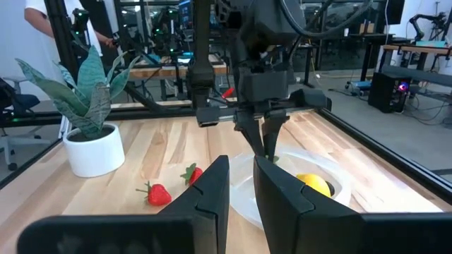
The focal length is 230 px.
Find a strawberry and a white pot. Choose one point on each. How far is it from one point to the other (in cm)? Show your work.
Strawberry: pixel (193, 169), depth ≈ 40.4 cm
White pot: pixel (96, 157), depth ≈ 42.2 cm
Gap across the image ≈ 18.4 cm
Depth gap = 42.2 - 40.4 = 1.8 cm
Total distance = √(gap across the image² + depth gap²) = √(18.4² + 1.8²) = 18.5 cm
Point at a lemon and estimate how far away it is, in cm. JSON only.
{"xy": [313, 180], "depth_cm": 33.0}
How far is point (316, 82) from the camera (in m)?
4.376
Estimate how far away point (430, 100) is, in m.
3.372
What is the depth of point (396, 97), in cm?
287.3
